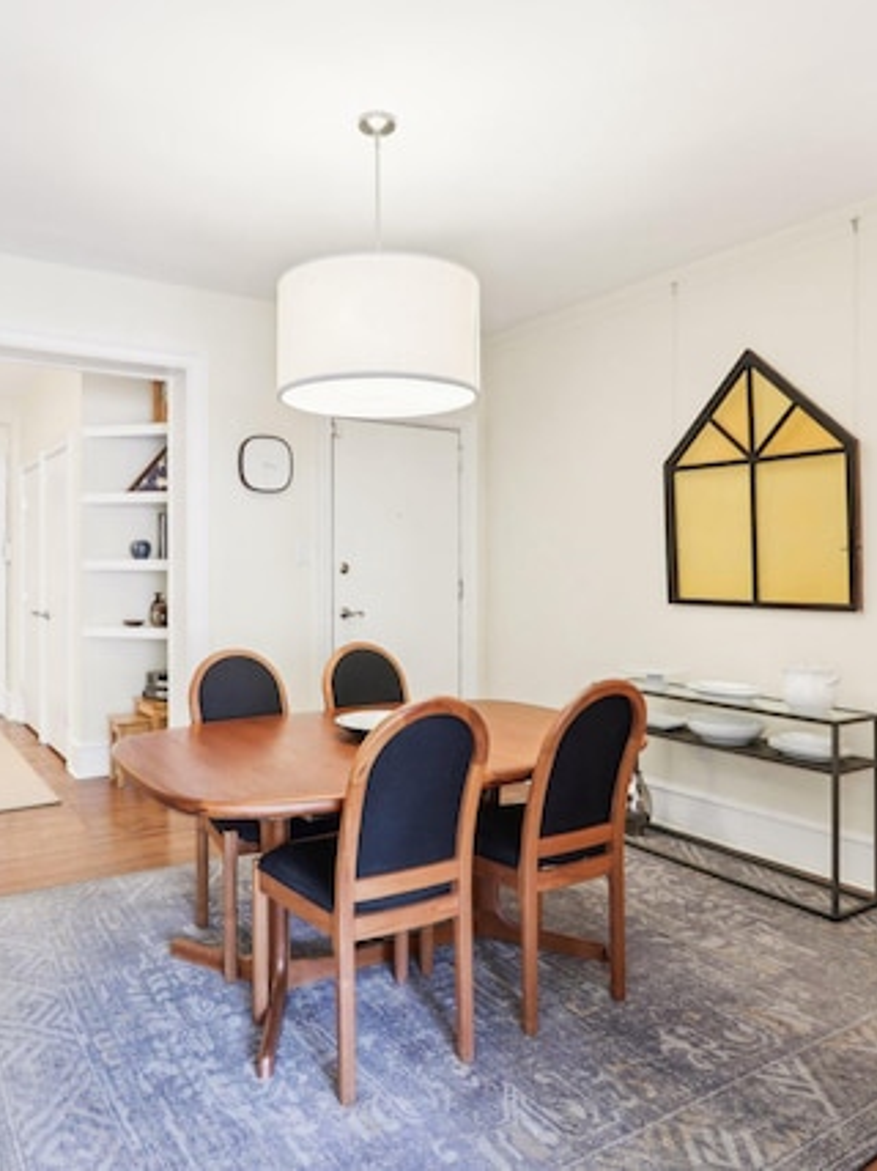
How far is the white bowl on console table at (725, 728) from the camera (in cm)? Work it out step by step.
Endpoints: (688, 729), (763, 729)
Actual span ~ 28.9 cm
Span in pixels = 763 - 688 = 75 px
Focal length ~ 850 px
Depth = focal length * actual span / span in pixels = 850 * 28.9 / 75 = 327.5 cm
